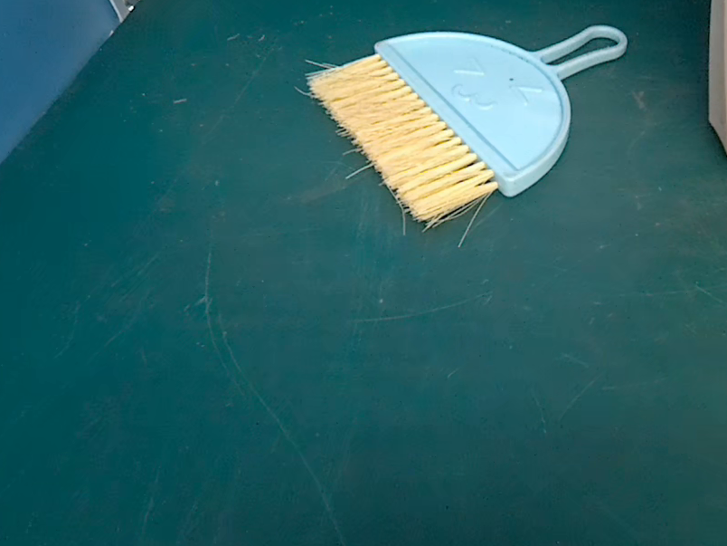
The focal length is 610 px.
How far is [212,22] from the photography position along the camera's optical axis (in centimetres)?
34.9

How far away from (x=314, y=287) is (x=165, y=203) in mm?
79

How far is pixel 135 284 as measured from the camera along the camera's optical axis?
252mm

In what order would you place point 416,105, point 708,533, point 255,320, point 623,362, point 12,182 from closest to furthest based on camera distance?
point 708,533 → point 623,362 → point 255,320 → point 416,105 → point 12,182

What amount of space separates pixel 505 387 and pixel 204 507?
3.47 inches

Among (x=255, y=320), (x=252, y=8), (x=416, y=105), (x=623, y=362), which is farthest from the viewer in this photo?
(x=252, y=8)

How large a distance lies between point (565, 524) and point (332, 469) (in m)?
0.068

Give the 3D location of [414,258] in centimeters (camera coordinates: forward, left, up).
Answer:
(22.8, -2.0, 0.5)

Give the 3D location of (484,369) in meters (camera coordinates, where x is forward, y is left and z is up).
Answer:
(0.196, -0.039, -0.029)

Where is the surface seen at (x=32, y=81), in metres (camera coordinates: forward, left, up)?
(0.398, 0.175, 0.103)

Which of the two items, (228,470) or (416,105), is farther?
(416,105)

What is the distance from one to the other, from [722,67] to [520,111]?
0.086m

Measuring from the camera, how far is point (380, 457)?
0.189 meters

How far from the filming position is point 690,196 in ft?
0.700

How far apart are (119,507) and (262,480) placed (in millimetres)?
38

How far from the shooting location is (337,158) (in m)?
0.268

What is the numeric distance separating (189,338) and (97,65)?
0.176 metres

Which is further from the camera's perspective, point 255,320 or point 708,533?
point 255,320

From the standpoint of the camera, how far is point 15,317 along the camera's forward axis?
0.837ft

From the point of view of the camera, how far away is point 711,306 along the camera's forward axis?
0.611ft

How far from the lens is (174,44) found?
342mm

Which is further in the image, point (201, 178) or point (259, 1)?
point (259, 1)

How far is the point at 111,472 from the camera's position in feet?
0.688
